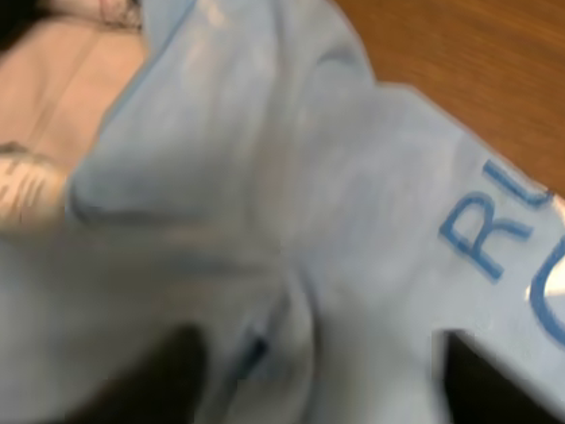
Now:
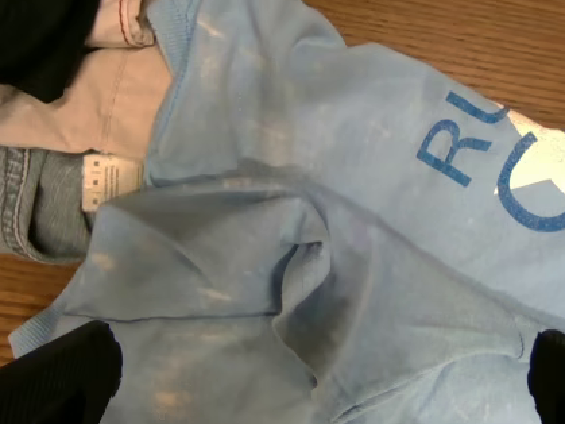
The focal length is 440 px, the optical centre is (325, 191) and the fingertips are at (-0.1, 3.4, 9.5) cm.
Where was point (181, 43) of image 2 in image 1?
[171, 24]
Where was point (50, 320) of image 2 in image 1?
out of view
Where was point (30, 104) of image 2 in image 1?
out of view
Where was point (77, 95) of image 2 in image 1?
[13, 67]
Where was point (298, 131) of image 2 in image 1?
[299, 170]
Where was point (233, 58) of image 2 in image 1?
[240, 58]
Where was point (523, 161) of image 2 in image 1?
out of view
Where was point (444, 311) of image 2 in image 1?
out of view
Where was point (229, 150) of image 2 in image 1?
[201, 175]
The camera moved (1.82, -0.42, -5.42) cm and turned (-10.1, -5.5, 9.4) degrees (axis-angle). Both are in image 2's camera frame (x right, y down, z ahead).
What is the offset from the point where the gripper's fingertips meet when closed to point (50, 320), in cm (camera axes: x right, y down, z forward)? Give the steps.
Match in image 1: out of view, so can't triangulate
Depth: about 21.6 cm
Right of the camera: about -13.7 cm
Down from the camera: about 6.4 cm
From the fingertips = (right, down, depth) - fingertips = (-13.7, 6.4, 21.6) - (-0.1, 3.4, 9.5) = (-13.6, 3.0, 12.1) cm
Would the fingertips close on that exact spot? no
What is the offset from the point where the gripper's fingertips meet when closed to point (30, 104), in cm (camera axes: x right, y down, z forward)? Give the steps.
Match in image 1: out of view, so can't triangulate
Depth: about 17.6 cm
Right of the camera: about -12.0 cm
Down from the camera: about -3.5 cm
From the fingertips = (right, down, depth) - fingertips = (-12.0, -3.5, 17.6) - (-0.1, 3.4, 9.5) = (-11.9, -6.9, 8.1) cm
Would the fingertips close on that exact spot? no
